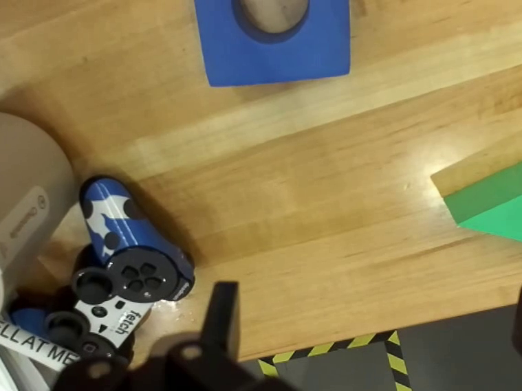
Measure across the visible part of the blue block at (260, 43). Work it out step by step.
Physical size ≈ 7.7 cm
Edge pixels: (200, 43), (350, 43)
Size in the image = 350 - 200 = 150 px
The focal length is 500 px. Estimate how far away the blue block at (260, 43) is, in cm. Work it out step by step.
Distance from the camera = focal length · physical size / size in the image = 500 · 7.7 / 150 = 25.7 cm
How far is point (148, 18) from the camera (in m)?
0.28
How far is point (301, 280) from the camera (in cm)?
37.1
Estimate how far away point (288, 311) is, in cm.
38.7
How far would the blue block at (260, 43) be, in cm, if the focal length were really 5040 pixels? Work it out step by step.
Distance from the camera = focal length · physical size / size in the image = 5040 · 7.7 / 150 = 258.7 cm
